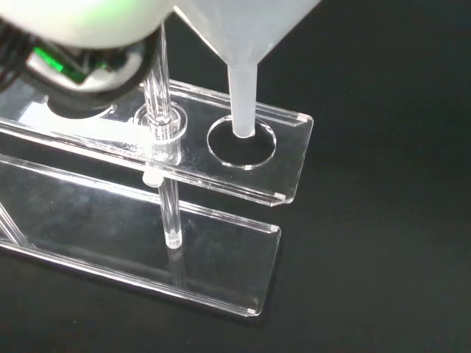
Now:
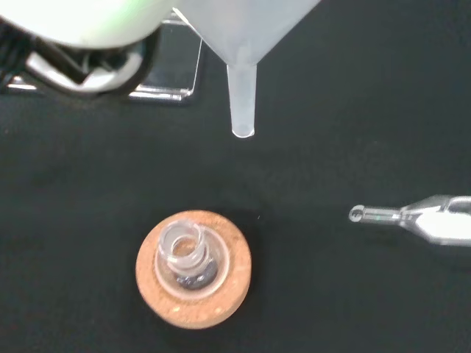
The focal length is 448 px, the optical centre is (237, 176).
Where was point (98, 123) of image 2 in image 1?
[165, 334]
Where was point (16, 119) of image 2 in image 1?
[88, 312]
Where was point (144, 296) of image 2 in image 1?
out of view
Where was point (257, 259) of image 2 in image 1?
out of view
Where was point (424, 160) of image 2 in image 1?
out of view
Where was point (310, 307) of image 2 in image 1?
out of view
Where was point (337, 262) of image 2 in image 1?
out of view
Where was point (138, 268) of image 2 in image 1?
out of view
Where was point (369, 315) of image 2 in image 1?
out of view
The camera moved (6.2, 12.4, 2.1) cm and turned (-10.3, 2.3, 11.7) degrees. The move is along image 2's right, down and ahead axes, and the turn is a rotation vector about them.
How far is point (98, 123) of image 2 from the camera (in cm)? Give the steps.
In image 1: (165, 334)
Lens distortion: small
Without the rotation = (165, 334) rotated by (10.3, -2.3, -11.7) degrees = (175, 262)
Shift in y = 262 - 123 = 139 px
Pixels from centre = 262 - 176 = 86 px
Depth = (focal length * move down - pixels from centre * move ahead) / shift = (448 * 12.4 - 86 * 2.1) / 139 = (5555.2 - 180.6) / 139 = 5374.6 / 139 = 38.7 cm
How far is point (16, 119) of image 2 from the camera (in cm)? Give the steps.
In image 1: (88, 312)
Lens distortion: small
Without the rotation = (88, 312) rotated by (10.3, -2.3, -11.7) degrees = (97, 257)
Shift in y = 257 - 119 = 138 px
Pixels from centre = 257 - 176 = 81 px
Depth = (focal length * move down - pixels from centre * move ahead) / shift = (448 * 12.4 - 81 * 2.1) / 138 = (5555.2 - 170.1) / 138 = 5385.1 / 138 = 39.0 cm
